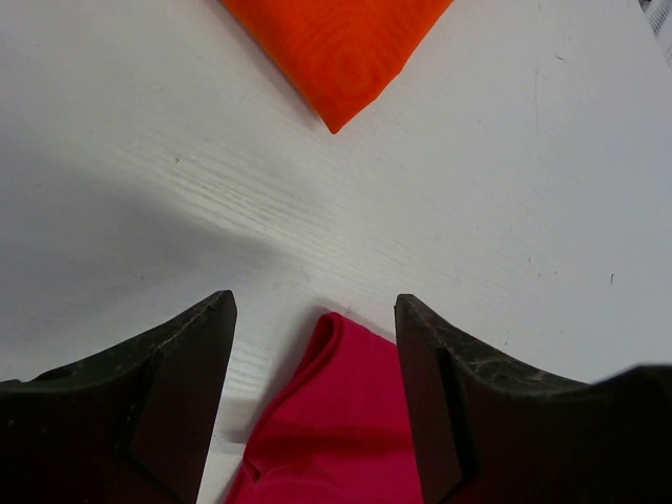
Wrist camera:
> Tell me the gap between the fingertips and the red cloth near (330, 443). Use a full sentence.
The straight-line distance between the gripper tips and the red cloth near (330, 443) is 100 millimetres.
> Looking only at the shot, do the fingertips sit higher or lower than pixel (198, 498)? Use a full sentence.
In the shot, the fingertips appear higher than pixel (198, 498).
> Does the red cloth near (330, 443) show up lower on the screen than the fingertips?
Yes.
